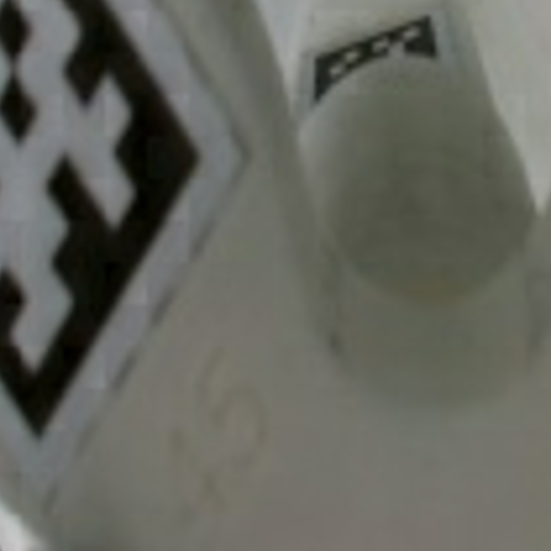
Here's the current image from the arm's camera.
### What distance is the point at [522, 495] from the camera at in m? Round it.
0.07

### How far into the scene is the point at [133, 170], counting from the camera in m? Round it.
0.06

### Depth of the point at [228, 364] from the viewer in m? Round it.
0.06

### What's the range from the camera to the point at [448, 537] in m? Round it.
0.07

